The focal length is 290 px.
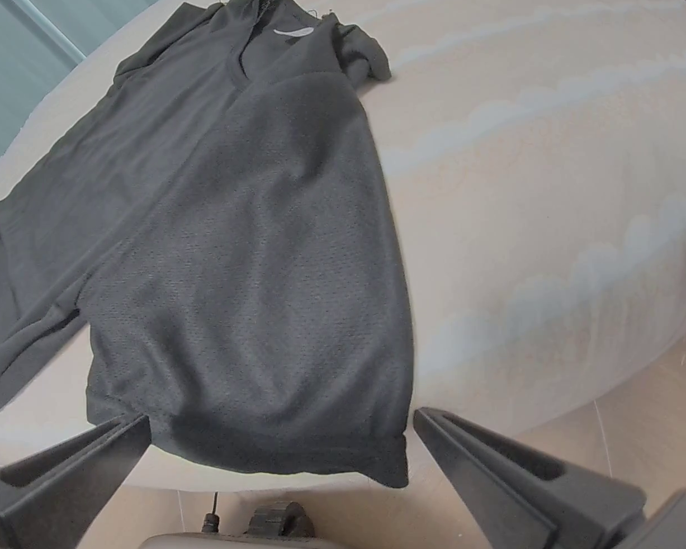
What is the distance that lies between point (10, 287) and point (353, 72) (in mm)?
352

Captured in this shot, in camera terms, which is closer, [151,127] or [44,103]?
[151,127]

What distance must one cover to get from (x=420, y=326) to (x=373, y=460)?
51 mm

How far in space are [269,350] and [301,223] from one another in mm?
50

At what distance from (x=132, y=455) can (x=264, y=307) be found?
68mm

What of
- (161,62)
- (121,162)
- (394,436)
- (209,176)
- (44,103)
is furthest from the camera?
(44,103)

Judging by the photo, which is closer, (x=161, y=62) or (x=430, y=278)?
(x=430, y=278)

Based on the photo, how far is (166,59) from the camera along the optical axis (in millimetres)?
241

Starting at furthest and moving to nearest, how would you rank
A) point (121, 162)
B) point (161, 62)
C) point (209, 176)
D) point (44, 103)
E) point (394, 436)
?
point (44, 103)
point (161, 62)
point (121, 162)
point (209, 176)
point (394, 436)

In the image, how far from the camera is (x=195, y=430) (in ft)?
0.297

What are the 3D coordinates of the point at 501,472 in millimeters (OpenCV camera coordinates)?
(39, 45, 58)

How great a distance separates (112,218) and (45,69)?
6.075 feet

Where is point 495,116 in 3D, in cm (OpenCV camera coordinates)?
(7.3, -7.0, 12.0)

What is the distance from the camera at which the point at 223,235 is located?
0.373 ft

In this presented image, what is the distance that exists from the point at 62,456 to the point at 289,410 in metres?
0.070

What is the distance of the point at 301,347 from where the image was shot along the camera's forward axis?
0.314 feet

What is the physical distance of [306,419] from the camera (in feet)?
0.305

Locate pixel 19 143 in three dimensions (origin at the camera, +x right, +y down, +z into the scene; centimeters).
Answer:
(-101.6, -44.3, 51.0)

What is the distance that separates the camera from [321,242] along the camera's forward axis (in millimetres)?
109

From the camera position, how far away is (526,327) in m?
0.093

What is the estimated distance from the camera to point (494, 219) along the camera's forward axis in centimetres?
10.4

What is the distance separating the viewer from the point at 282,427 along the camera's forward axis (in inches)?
3.67

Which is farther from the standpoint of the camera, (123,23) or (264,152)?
(123,23)
